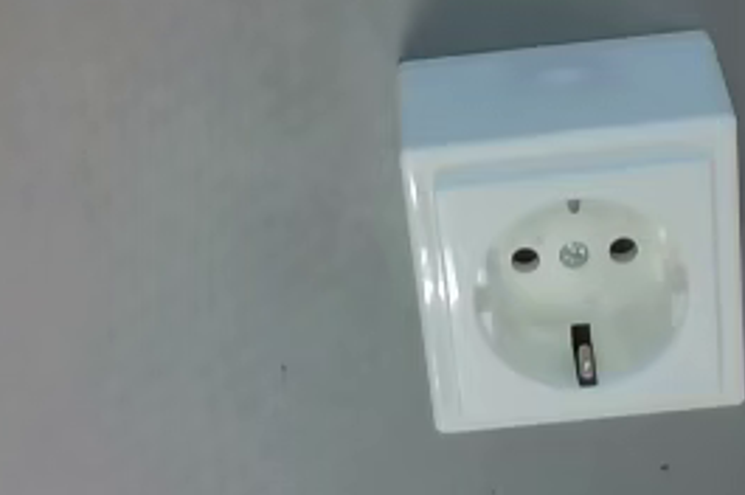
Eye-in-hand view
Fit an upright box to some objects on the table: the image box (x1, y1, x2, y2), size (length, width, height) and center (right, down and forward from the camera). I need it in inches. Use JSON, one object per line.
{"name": "white power socket", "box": [399, 34, 745, 430], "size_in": [2.4, 2.4, 2.0], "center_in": [1.5, -0.2, 13.1]}

